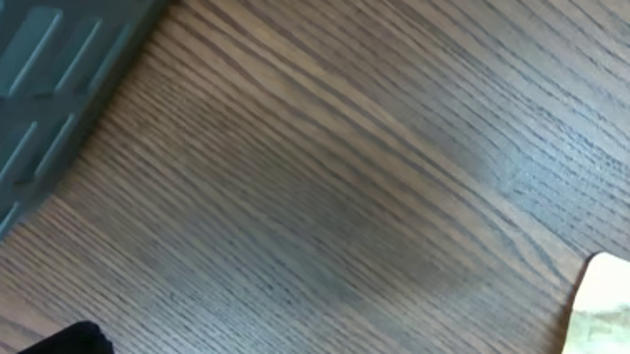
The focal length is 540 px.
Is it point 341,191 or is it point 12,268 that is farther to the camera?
point 12,268

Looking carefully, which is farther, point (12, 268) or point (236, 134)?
point (12, 268)

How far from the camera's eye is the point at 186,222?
0.244m

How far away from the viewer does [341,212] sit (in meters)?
0.232

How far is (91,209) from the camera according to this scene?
249mm

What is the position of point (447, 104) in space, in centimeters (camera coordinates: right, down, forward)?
(5.5, -3.0, 21.9)

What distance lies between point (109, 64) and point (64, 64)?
30 millimetres

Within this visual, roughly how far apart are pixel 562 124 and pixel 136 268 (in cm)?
19.2

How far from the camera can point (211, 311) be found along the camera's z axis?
24.7 cm

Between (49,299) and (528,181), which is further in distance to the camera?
(49,299)

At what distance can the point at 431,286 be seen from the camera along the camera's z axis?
0.230 metres

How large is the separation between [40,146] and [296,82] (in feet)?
0.306

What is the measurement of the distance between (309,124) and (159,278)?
0.094 metres

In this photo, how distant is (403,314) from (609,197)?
0.332 ft

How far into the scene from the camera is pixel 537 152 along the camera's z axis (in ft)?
0.708

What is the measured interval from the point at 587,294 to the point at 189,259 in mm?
172

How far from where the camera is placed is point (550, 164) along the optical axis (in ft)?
0.706

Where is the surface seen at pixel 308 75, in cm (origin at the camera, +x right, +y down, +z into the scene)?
(-0.2, -4.2, 22.7)

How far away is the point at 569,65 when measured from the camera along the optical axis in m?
0.209

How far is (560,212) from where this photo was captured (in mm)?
217

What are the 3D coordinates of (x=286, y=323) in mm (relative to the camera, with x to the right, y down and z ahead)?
(-11, 64, 242)
